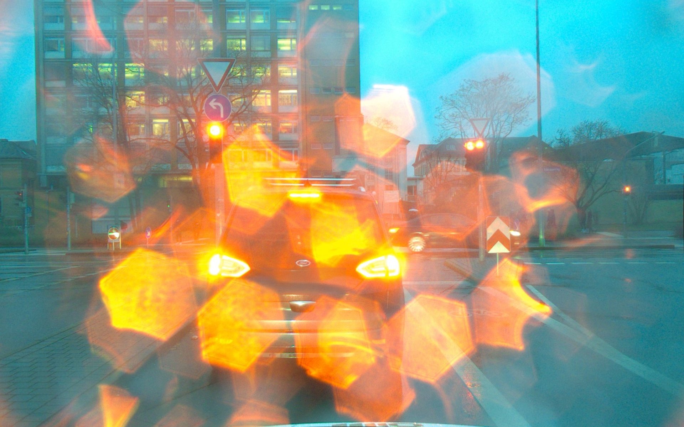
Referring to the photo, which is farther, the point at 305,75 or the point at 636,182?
the point at 636,182

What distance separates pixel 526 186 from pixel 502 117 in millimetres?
1858

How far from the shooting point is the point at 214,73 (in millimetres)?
12477

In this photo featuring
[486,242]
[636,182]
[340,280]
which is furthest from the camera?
[636,182]

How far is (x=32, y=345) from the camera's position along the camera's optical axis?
6083 mm

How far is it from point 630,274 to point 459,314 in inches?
169

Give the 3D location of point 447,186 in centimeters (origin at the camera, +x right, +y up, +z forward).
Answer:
(219, 50, 1261)

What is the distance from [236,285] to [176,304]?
4.50m

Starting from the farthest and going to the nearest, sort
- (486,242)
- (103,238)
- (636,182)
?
(636,182)
(103,238)
(486,242)

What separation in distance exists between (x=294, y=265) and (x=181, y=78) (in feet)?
28.9

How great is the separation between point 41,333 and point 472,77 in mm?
11908

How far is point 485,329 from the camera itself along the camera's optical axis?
12.3 m

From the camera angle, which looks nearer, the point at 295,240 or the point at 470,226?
the point at 295,240

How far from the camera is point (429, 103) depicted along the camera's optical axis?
15625 millimetres

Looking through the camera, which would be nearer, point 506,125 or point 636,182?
point 506,125

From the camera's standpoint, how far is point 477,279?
12468 millimetres

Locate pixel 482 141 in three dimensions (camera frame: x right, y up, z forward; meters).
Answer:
(2.93, 1.43, 12.49)

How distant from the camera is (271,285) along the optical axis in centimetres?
463

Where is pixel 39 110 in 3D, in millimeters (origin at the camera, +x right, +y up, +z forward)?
(-40808, 12520, 76147)

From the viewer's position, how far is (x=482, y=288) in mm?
12444

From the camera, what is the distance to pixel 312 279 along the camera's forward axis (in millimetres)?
4713

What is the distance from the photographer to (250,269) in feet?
15.4

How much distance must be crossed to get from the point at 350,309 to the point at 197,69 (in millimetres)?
9118
